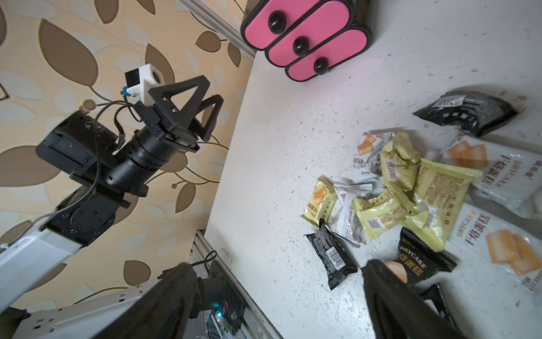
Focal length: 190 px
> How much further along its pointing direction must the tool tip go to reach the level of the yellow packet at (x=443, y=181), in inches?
4.5 inches.
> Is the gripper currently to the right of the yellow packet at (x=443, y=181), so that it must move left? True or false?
false
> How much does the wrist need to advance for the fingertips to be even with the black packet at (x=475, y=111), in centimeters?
The black packet at (x=475, y=111): 13.9 centimeters.
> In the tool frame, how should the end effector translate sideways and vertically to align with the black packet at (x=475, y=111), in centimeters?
Go 20.6 centimeters right and 4.8 centimeters up.
